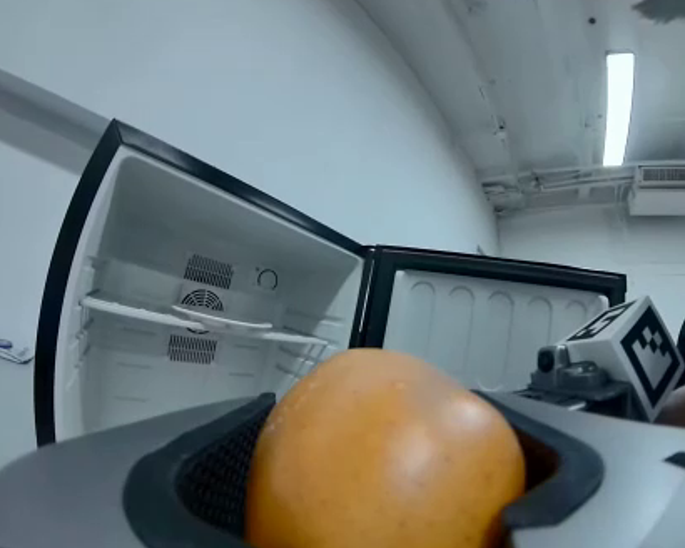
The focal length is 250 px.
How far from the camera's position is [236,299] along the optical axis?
500 millimetres

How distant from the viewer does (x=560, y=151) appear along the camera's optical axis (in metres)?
1.983

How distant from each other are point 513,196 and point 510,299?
3323 mm

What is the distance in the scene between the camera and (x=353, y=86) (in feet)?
4.058

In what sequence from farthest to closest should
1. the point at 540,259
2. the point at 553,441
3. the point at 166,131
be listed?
the point at 540,259 > the point at 166,131 > the point at 553,441

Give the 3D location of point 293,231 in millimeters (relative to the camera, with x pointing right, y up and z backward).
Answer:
(-70, 60, -354)

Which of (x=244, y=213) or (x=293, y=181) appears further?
(x=293, y=181)

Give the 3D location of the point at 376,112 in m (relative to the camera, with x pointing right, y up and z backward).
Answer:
(0.190, 0.995, -1.380)

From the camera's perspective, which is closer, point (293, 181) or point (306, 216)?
point (306, 216)

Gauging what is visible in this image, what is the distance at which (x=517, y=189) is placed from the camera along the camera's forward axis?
2.615 meters

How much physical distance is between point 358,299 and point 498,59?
238.7cm

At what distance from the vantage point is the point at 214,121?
0.785m

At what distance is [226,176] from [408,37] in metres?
2.117

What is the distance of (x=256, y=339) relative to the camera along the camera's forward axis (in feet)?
1.725

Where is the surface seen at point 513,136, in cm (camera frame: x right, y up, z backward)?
(176.5, 146.9, -208.0)

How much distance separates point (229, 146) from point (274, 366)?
77.5 cm

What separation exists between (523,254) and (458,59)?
2561mm

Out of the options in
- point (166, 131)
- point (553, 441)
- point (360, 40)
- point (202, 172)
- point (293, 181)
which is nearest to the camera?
point (553, 441)

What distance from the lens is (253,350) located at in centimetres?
51.9

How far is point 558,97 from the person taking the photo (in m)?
1.470

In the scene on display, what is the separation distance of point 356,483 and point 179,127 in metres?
1.012

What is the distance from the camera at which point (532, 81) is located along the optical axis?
1.465 m

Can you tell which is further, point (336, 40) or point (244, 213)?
point (336, 40)
